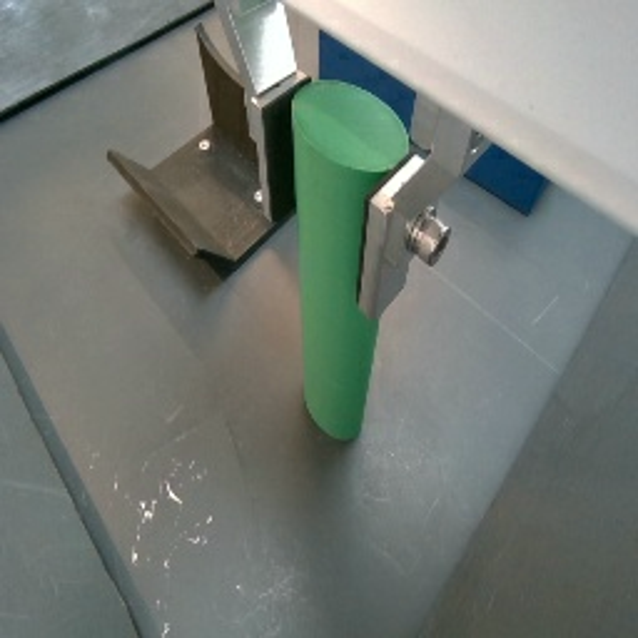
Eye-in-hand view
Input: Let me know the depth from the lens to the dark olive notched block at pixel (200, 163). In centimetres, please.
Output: approx. 34.2 centimetres
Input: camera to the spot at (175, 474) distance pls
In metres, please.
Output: approx. 0.227 metres
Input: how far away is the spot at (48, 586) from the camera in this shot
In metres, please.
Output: approx. 0.176 metres
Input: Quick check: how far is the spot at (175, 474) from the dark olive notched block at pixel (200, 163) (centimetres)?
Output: approx. 20.8 centimetres
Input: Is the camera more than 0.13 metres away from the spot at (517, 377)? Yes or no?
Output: yes
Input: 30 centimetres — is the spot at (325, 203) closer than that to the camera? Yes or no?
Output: yes
